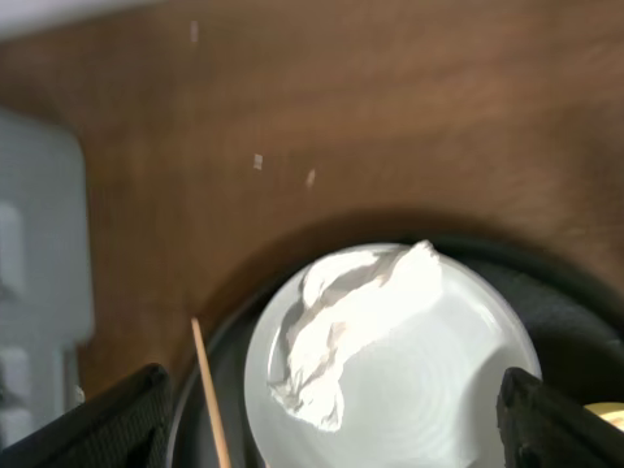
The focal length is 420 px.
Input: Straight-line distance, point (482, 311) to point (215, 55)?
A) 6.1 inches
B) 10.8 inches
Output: B
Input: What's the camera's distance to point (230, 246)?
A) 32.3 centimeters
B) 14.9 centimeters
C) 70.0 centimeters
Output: A
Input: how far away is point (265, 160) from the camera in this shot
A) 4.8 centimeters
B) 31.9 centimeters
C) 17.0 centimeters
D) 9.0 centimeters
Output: B
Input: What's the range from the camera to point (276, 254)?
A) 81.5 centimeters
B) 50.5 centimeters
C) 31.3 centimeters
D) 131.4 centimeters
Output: C
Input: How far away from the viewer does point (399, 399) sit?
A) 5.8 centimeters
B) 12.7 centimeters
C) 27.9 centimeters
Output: C
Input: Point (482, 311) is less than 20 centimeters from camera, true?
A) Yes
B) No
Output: B
